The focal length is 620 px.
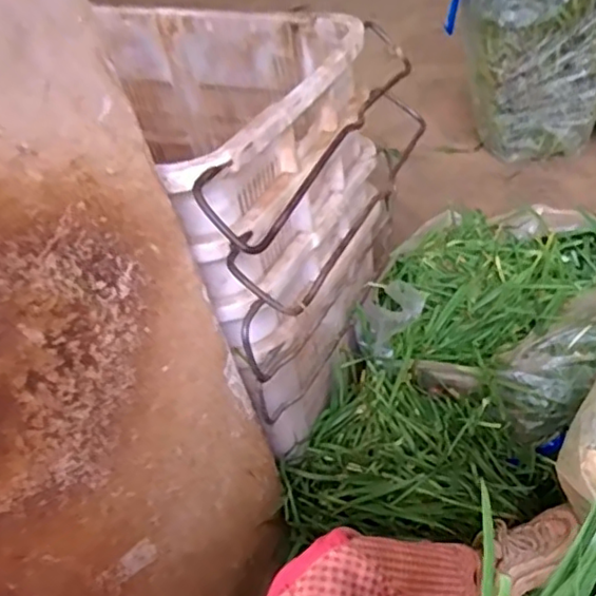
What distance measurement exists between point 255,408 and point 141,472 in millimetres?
235

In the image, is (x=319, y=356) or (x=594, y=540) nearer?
(x=594, y=540)

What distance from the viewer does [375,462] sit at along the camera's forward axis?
928 millimetres

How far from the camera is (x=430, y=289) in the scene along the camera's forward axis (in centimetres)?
104.5

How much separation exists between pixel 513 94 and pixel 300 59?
0.748 meters

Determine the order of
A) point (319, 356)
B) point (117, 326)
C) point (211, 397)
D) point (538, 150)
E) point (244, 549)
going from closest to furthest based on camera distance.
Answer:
point (117, 326) < point (211, 397) < point (244, 549) < point (319, 356) < point (538, 150)

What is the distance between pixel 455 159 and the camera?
1.685m

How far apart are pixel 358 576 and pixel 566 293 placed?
62.2 centimetres

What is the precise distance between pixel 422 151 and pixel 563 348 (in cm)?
96.4

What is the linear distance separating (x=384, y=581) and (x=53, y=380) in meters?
0.313

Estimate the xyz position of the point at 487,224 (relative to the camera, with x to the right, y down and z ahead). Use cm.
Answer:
(33.1, -12.1, 107.3)

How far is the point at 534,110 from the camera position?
1.533 metres

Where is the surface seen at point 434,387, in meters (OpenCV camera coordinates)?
(0.216, 0.143, 0.950)

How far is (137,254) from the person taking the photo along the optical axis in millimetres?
628

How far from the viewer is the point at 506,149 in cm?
160.2

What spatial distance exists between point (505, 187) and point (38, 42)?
1284 millimetres

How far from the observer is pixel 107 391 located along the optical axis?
23.19 inches

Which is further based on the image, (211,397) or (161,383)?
(211,397)

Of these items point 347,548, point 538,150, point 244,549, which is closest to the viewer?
point 347,548

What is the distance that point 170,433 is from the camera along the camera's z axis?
26.40 inches

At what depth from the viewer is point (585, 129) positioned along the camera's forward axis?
1.520 meters

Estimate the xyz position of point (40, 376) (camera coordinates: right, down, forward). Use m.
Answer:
(-0.190, 0.067, 0.524)
